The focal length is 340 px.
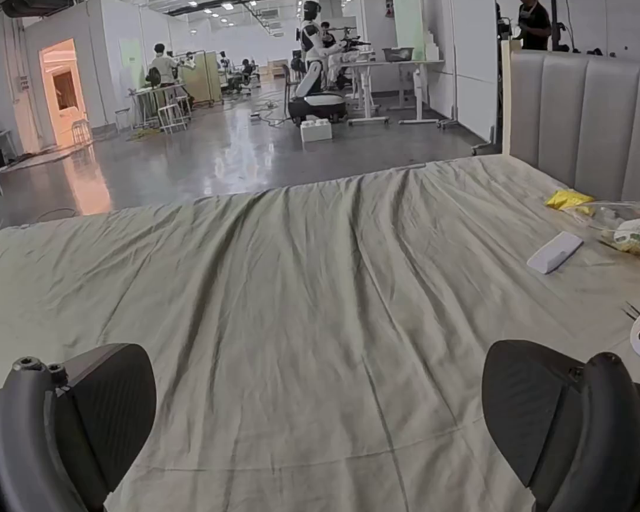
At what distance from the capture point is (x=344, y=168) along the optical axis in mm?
2543

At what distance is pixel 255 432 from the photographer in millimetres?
350

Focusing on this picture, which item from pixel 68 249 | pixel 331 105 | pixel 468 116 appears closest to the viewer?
pixel 68 249

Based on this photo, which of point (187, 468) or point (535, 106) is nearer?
point (187, 468)

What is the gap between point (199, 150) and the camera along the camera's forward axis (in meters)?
3.691

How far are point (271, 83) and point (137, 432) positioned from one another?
688.9cm

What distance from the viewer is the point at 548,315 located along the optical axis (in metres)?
0.423

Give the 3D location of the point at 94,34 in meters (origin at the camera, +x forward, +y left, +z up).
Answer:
(4.593, 4.568, 4.133)

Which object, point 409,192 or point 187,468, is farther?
point 409,192

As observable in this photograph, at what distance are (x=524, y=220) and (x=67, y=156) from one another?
6.512m

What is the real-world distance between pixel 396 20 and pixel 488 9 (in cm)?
208.3

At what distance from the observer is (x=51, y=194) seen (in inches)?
122.17

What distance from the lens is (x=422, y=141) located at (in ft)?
9.552

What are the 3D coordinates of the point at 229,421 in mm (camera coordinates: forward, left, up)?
(362, 104, -199)

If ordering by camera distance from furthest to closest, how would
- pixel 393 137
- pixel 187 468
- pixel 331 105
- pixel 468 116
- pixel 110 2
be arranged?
pixel 110 2 → pixel 331 105 → pixel 393 137 → pixel 468 116 → pixel 187 468

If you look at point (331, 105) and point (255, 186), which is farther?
point (331, 105)

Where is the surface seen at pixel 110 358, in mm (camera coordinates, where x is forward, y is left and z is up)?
(89, 64, -34)

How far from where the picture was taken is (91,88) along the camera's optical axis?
5151mm

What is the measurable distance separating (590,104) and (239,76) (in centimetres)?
666.0

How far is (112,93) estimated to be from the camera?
17.208 ft

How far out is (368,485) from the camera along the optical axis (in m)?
0.288

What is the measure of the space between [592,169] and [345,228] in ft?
2.058

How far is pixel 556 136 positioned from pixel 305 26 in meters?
3.564
